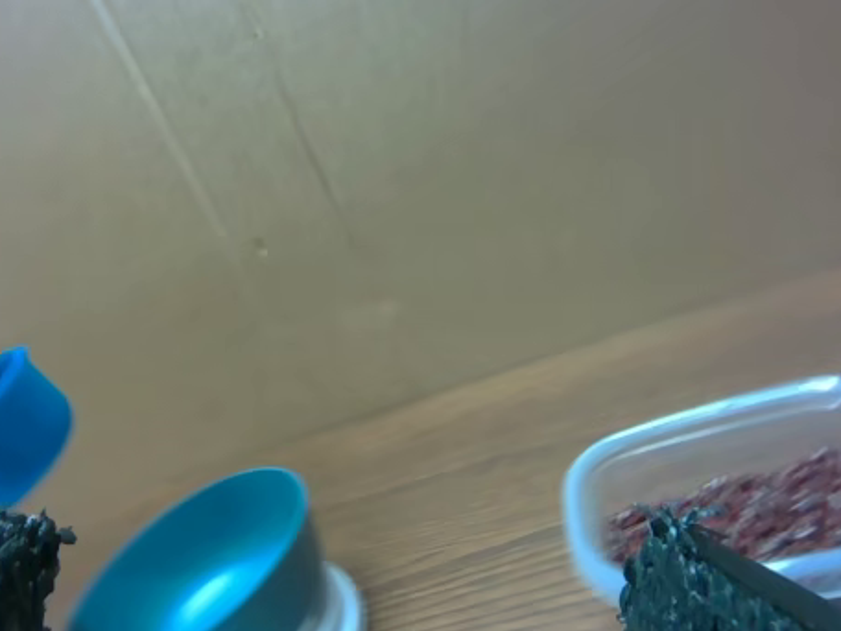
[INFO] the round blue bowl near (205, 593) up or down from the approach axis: down
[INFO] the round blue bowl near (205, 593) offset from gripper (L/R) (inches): 4 to the left
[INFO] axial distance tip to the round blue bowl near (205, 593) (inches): 9
